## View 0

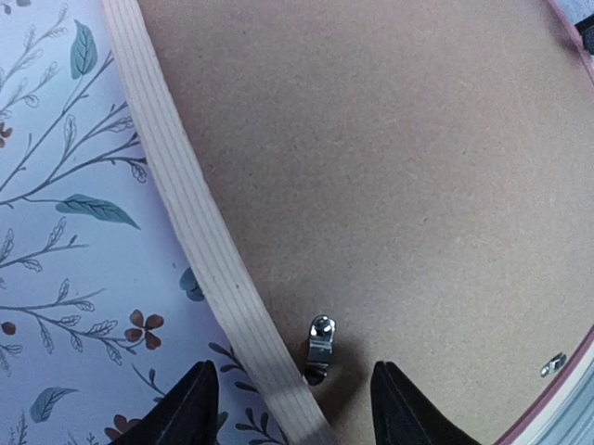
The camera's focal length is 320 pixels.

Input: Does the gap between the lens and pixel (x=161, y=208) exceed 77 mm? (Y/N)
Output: Y
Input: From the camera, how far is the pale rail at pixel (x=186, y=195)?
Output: around 91 mm
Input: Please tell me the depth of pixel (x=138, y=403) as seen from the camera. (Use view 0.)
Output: around 94 mm
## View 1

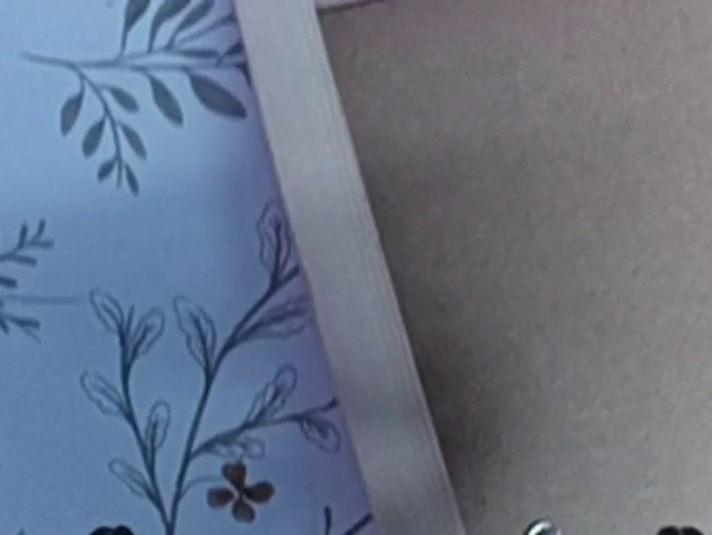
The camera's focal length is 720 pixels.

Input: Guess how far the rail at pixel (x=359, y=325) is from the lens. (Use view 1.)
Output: around 122 mm
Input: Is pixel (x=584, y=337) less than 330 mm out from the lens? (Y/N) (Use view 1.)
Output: Y
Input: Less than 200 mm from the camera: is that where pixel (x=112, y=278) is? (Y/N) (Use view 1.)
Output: Y
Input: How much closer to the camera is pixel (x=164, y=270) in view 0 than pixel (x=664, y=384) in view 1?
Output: 33 mm
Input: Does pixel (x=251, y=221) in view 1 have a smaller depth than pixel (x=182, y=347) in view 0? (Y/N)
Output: N
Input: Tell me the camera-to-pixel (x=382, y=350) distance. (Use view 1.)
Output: around 122 mm
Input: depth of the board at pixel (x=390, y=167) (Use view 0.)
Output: around 118 mm
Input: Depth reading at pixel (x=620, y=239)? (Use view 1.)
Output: around 136 mm
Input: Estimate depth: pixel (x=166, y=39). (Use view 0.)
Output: around 107 mm
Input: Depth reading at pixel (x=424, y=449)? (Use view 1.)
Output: around 122 mm
